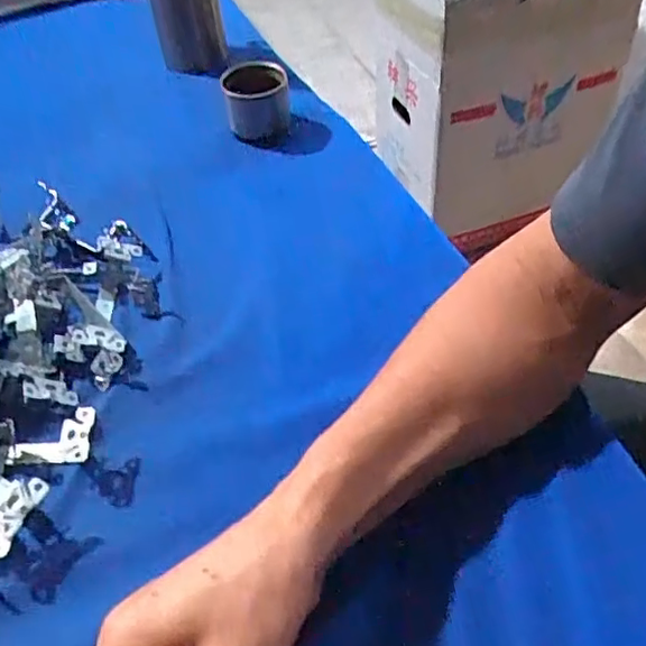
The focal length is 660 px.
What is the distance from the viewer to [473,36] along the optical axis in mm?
1015

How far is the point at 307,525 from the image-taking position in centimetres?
30.1

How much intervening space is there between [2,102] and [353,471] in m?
0.84

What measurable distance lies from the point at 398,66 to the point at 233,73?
662mm

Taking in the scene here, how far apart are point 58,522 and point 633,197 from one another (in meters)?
0.36

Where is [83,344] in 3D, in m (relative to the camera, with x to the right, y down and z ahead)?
(-0.158, 0.014, 0.437)

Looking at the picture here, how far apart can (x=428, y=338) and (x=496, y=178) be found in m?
0.94

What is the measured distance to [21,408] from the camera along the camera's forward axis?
0.42m

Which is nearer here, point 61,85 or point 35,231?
point 35,231

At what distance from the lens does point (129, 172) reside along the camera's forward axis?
104.1cm

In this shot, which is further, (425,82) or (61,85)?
(425,82)

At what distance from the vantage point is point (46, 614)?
35.0 centimetres

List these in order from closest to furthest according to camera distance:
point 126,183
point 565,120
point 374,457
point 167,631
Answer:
point 167,631, point 374,457, point 126,183, point 565,120

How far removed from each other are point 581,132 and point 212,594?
1.20m

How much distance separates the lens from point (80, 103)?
36.50 inches

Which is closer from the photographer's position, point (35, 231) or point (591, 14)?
point (35, 231)

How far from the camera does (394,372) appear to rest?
0.37 meters

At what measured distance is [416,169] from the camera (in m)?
1.23

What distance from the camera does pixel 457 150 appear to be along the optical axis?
117.4 cm

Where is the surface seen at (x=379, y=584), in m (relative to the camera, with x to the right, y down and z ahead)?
(0.030, 0.140, 0.354)

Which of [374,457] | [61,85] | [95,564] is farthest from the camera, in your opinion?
[61,85]

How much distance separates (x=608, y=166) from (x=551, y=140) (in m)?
0.94

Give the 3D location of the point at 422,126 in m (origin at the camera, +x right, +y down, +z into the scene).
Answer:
(0.181, -0.358, 1.204)
